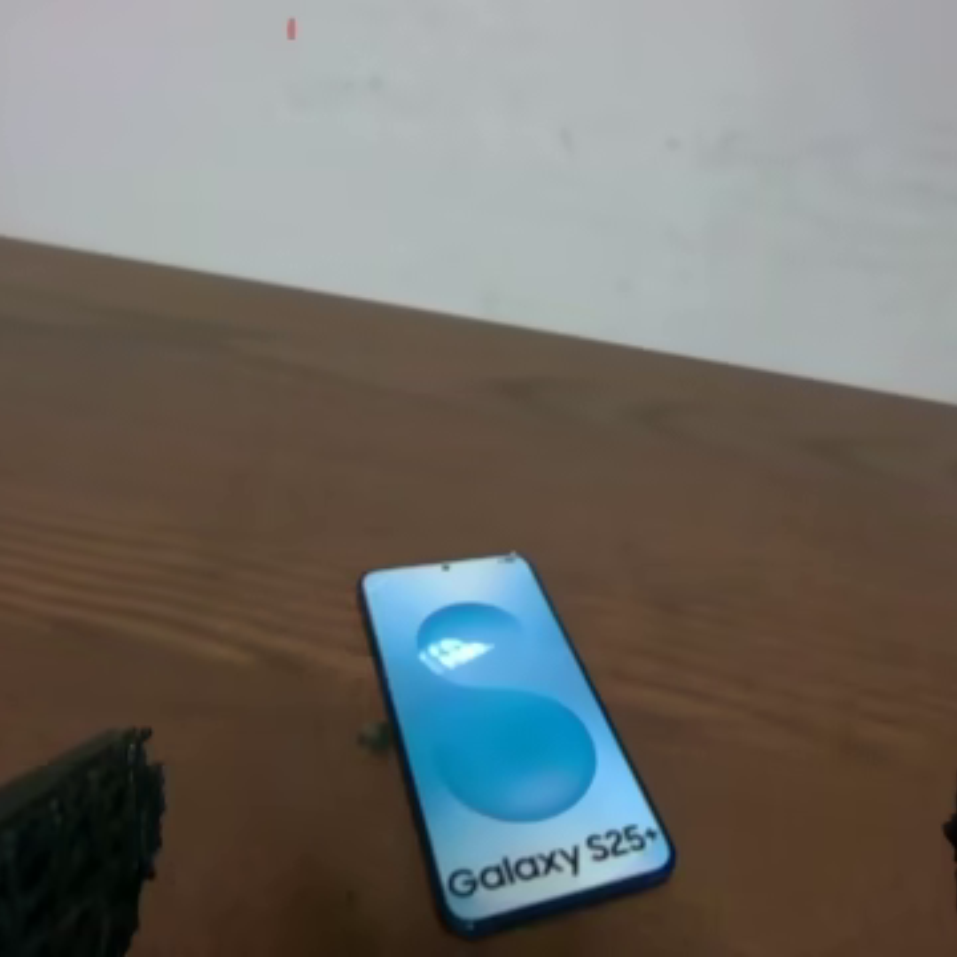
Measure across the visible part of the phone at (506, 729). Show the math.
Real size ≈ 7.3 cm
Endpoints: (402, 760), (599, 703)
Apparent size = √((599 − 402)² + (760 − 703)²) = 205 px
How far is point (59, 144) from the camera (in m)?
0.565
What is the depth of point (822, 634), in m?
0.385
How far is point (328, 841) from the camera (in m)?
0.263
